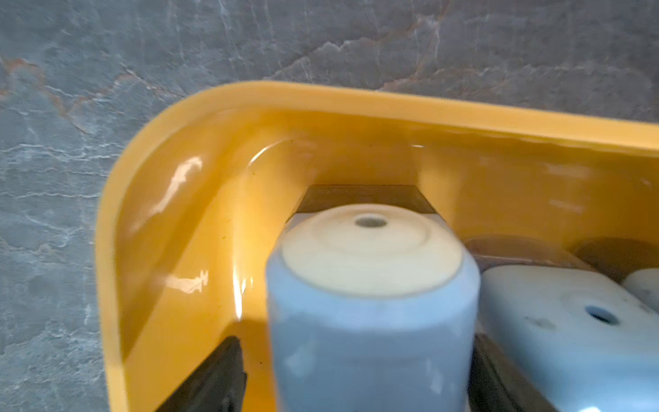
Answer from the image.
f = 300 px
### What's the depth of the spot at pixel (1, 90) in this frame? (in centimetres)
14.2

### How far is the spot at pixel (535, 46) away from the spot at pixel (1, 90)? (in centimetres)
23.9

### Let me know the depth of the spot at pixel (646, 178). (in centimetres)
12.9

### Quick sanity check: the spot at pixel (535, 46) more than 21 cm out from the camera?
nope

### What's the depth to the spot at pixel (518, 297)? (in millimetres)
97

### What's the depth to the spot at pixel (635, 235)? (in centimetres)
13.9

